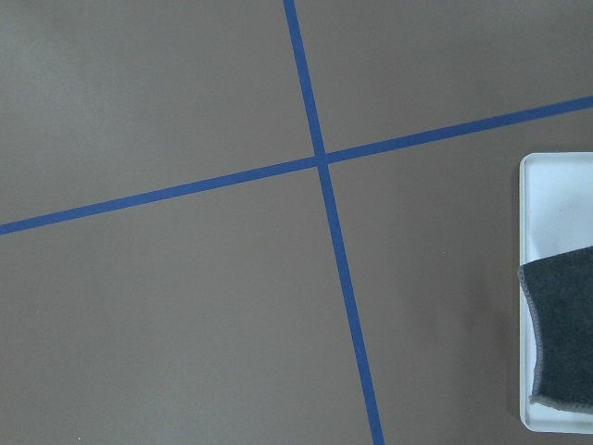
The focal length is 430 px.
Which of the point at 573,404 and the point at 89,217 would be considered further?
the point at 89,217

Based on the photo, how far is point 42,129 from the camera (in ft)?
1.42

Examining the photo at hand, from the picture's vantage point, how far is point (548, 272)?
1.021 feet

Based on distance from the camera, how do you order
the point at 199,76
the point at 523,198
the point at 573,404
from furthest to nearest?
the point at 199,76
the point at 523,198
the point at 573,404

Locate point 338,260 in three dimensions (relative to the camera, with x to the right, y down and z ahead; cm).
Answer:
(3.9, 3.3, 40.0)

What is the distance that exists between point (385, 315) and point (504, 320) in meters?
0.10

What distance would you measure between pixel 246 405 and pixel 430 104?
12.90 inches

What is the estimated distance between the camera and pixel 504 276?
38.4cm

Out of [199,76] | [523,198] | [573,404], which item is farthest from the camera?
[199,76]

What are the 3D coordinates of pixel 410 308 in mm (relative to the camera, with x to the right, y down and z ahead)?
(103, 76, 392)

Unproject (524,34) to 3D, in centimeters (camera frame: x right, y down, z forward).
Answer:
(20.4, -17.0, 38.4)

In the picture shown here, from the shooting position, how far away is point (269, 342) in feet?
1.33

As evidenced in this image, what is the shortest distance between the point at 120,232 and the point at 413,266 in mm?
282

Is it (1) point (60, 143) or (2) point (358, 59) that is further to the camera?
(1) point (60, 143)

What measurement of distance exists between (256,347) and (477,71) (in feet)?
1.06

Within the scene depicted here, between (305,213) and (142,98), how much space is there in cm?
19.6

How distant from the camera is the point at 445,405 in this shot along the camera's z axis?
15.26 inches

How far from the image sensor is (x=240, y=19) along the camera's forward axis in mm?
412

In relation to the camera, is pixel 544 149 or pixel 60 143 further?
pixel 60 143

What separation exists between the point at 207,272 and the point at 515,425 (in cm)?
31.2

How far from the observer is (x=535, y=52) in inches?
15.07

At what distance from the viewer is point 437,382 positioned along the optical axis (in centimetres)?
38.9

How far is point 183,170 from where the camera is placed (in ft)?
1.37
